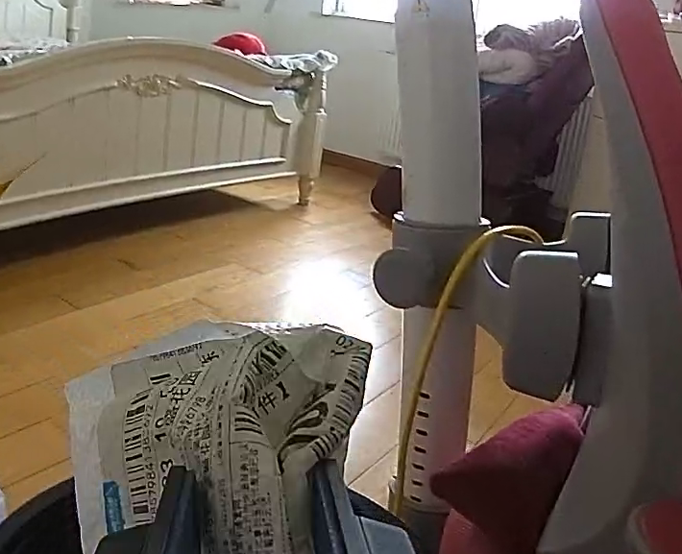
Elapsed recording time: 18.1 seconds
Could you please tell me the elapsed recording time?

The elapsed recording time is 18.1 seconds.

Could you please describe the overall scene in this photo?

The photo shows a sunlit bedroom, with a cream-coloured bed on the left and fabric items piled up near the window. In the foreground, dark gripper jaws hold a crumpled wrapper with printed labels and barcodes. To the right stand a pale upright pole and a grey and red piece of equipment, with a yellow cable running alongside.

What's the as-the-crow-flies distance from pixel 231,158 to the crumpled white label wrapper at pixel 239,427? Reply in plain English.

The crumpled white label wrapper at pixel 239,427 lies at a distance from pixel 231,158 of about 220.4 centimeters.

How far apart are pixel 316,107 and pixel 557,535 in real space, point to point? Reply in plain English.

In the real scene, pixel 316,107 and pixel 557,535 are separated by 236.6 centimeters, point to point.

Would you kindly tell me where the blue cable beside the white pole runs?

The cable beside the white pole is actually yellow, and it curves over near the grey bracket and runs down along the pole.

So how far away from us is the crumpled white label wrapper at pixel 239,427 in this picture? Reply in plain English.

From the viewpoint of this photo, the crumpled white label wrapper at pixel 239,427 is 11.2 centimeters away.

How far would I have to move to get from pixel 240,492 to pixel 500,246 in a straight line? Reply in plain English.

A straight line from pixel 240,492 to pixel 500,246 would be 42.0 centimeters long.

